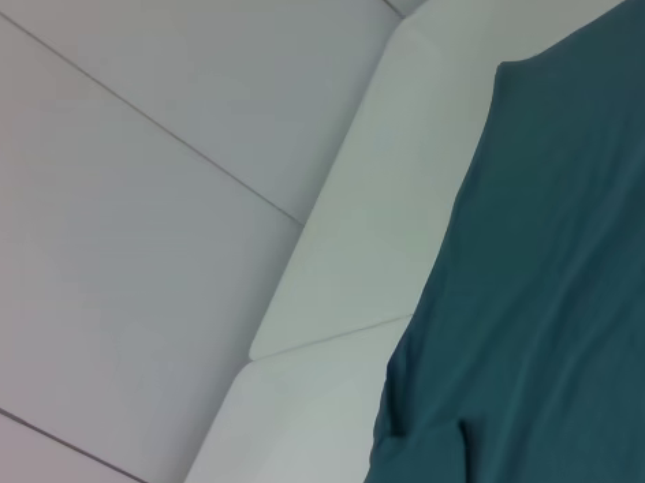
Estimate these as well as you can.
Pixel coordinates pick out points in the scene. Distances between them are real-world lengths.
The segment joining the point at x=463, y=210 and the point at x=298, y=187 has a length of 44 cm.
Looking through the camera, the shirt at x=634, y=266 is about 52 cm away.
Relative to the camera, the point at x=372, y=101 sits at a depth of 117 cm.
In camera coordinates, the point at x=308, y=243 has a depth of 106 cm.
